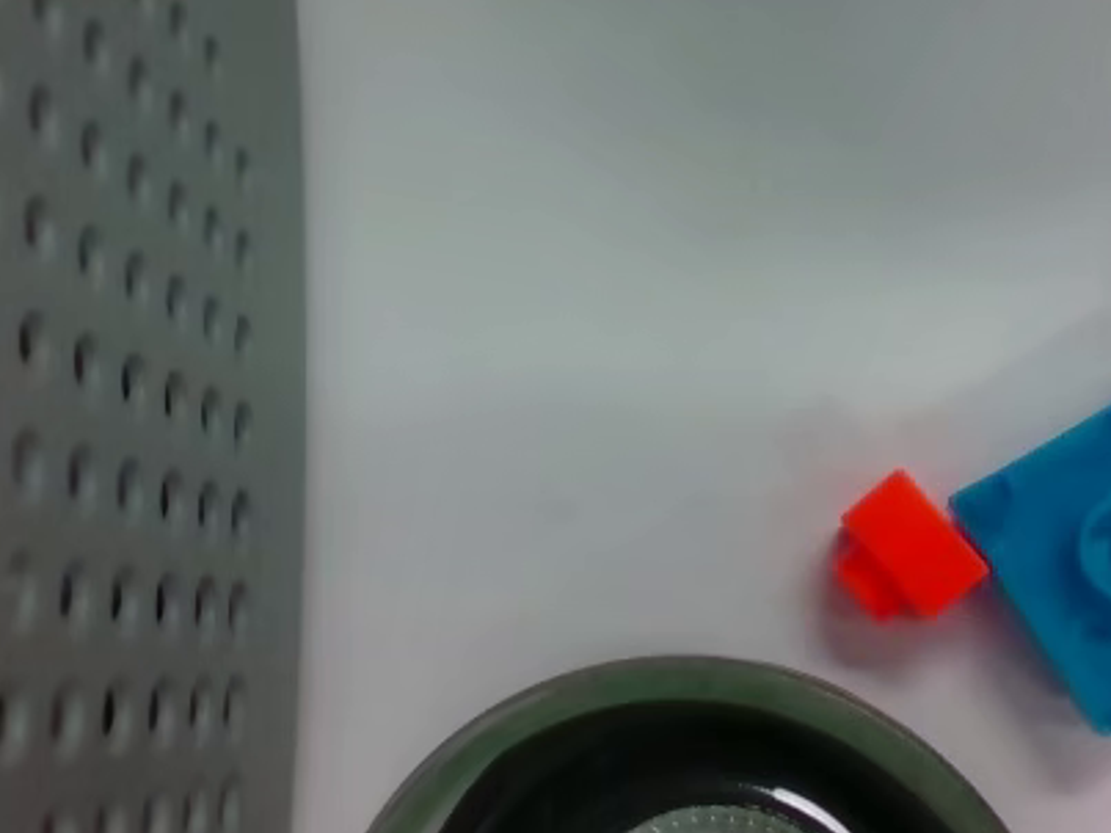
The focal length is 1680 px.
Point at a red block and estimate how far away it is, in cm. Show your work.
Location: (905, 558)
Opposite edges: (856, 506), (941, 607)
Apparent size = √((941 - 856)² + (607 - 506)²) = 132 px
Actual size ≈ 1.5 cm
Depth = focal length × actual size / apparent size = 1680 × 1.5 / 132 = 19.1 cm
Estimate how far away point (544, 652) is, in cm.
21.8
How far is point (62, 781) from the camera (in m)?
0.145
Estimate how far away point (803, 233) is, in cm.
22.4
